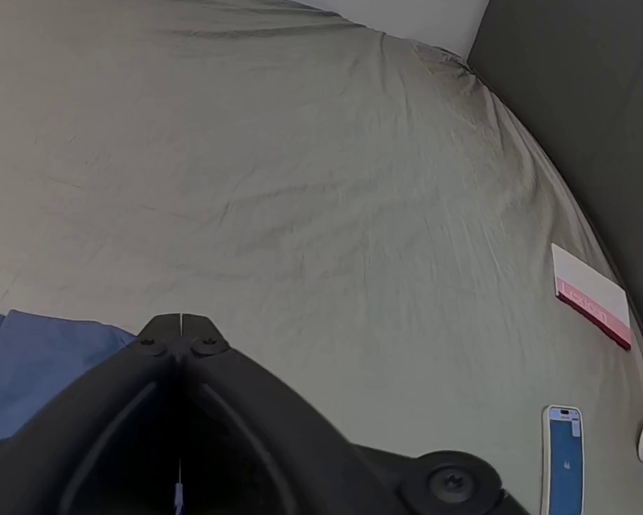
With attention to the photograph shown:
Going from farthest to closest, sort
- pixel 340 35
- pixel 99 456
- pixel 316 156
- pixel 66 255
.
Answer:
pixel 340 35 > pixel 316 156 > pixel 66 255 > pixel 99 456

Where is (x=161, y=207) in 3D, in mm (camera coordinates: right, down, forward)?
(-184, -55, 433)

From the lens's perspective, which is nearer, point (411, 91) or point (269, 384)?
point (269, 384)

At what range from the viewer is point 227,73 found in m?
0.69

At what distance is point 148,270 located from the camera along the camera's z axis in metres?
0.38

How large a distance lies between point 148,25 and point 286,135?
1.532ft

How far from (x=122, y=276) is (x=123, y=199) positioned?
0.358ft

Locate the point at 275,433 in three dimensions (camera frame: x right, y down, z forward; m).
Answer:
(-0.006, 0.032, 0.069)

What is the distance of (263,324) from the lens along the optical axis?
399mm

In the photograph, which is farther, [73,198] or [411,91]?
[411,91]

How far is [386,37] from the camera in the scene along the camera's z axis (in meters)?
1.20

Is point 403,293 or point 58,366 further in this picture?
point 403,293

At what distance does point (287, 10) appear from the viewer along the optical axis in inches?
42.25

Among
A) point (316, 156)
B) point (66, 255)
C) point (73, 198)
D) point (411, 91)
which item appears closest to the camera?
point (66, 255)

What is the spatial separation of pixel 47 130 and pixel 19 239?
19.9 centimetres

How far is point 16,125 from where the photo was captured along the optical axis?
408 millimetres

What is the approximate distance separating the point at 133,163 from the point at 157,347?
0.44 metres

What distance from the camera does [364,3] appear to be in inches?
46.55

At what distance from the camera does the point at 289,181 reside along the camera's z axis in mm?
546

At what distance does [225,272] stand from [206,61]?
0.50 meters

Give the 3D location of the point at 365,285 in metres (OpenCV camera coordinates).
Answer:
(0.053, 0.034, 0.481)

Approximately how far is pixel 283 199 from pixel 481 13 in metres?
1.25

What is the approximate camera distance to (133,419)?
0.07 metres
